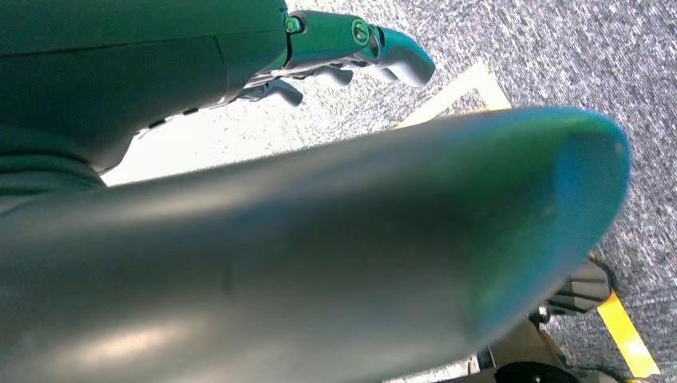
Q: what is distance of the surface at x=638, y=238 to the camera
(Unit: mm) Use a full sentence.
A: Looking through the camera, the surface at x=638, y=238 is about 479mm away.
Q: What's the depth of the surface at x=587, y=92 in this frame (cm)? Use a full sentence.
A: Seen from the camera, the surface at x=587, y=92 lies at a depth of 51.0cm.
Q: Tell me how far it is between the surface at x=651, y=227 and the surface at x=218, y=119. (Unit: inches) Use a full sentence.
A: The direct distance between the surface at x=651, y=227 and the surface at x=218, y=119 works out to 45.8in.
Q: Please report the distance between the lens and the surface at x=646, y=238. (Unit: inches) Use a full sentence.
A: In camera coordinates, the surface at x=646, y=238 has a depth of 18.6in.
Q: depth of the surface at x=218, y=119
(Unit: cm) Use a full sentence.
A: The distance between the lens and the surface at x=218, y=119 is 120.3cm.
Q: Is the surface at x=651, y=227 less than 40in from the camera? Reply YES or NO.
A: YES
